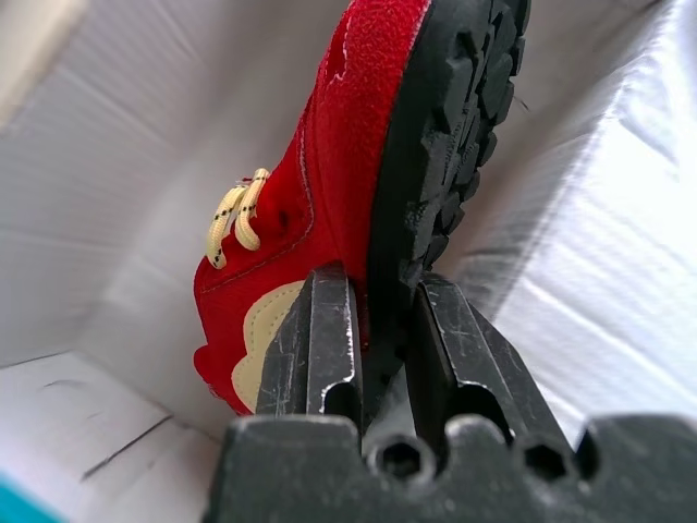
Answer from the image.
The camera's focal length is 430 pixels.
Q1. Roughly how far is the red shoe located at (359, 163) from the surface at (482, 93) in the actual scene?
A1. 32 mm

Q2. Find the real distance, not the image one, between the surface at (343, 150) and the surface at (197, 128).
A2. 164 mm

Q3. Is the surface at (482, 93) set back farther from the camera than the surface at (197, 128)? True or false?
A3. false

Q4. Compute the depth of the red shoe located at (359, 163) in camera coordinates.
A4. 78 mm

